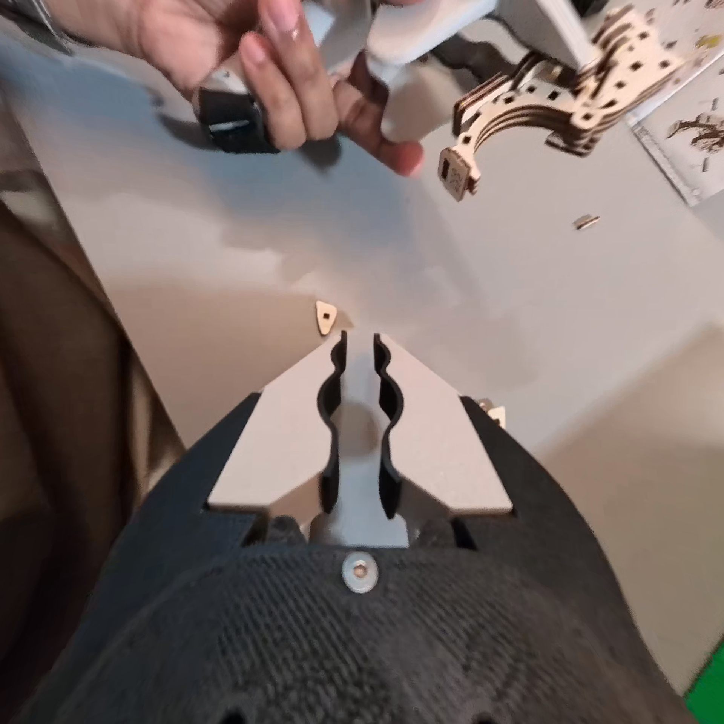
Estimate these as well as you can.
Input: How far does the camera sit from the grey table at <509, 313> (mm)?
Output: 195 millimetres.
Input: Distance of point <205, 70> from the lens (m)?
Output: 0.139 metres.
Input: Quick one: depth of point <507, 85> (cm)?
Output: 12.0 centimetres.
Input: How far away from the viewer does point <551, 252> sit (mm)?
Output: 216 millimetres.
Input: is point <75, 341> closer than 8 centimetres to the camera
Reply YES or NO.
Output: NO.
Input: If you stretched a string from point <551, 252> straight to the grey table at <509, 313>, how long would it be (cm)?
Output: 6.5 centimetres.
